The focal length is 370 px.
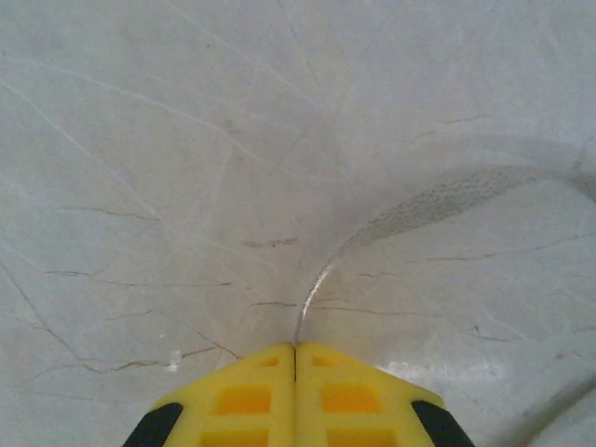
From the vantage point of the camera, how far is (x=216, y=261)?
92mm

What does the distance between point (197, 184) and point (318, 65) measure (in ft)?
0.131

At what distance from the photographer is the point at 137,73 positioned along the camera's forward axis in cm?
8.4

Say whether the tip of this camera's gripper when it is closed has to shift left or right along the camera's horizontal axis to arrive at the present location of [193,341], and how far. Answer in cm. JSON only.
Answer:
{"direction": "left", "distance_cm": 2.7}

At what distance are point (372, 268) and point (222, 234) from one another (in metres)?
0.039

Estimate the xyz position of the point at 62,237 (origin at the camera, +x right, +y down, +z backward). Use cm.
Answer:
(-5.8, 0.3, -9.1)

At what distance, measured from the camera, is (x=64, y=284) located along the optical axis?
0.093m

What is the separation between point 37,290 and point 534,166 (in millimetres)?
129

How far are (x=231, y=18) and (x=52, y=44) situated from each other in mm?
42

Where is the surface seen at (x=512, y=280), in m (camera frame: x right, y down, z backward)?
(0.057, 0.014, -0.094)

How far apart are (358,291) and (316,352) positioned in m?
0.020

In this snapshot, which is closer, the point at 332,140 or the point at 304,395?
the point at 304,395

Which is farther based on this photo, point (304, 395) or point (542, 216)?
point (542, 216)

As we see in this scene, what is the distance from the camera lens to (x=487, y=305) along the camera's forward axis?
0.095m

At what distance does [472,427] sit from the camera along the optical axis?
0.101 meters

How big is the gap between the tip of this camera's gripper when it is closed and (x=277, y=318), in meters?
0.012

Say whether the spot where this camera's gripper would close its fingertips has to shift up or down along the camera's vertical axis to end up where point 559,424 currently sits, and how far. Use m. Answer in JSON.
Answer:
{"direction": "down", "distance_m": 0.020}

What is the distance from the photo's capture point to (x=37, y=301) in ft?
0.307

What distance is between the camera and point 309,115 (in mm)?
86

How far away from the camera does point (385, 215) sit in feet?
0.297

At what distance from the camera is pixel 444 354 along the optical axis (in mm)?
97

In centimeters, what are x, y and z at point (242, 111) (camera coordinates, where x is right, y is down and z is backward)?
(-1.2, -2.7, -8.6)

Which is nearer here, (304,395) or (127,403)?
(304,395)

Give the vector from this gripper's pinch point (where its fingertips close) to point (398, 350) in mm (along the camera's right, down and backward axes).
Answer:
(27, -2, -4)
